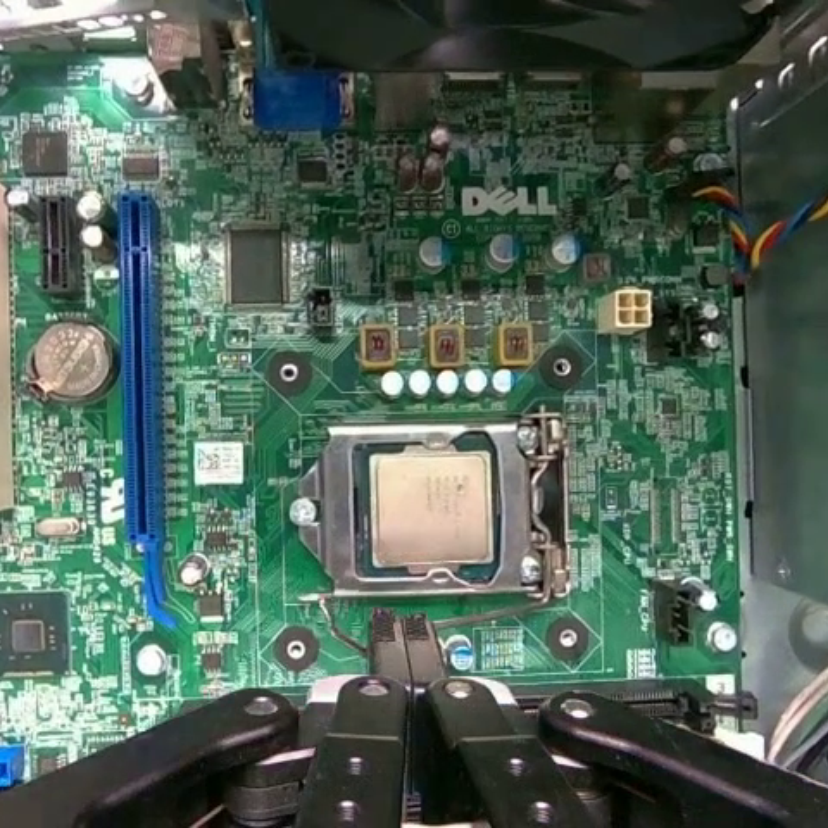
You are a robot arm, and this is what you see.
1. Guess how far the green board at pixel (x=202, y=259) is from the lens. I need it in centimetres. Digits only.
18.6
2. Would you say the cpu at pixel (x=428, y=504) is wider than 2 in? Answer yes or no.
No.
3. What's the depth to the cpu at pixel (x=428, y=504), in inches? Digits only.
7.2
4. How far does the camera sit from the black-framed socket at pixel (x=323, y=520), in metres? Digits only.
0.185
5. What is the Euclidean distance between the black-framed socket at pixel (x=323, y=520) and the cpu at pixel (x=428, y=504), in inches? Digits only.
1.1
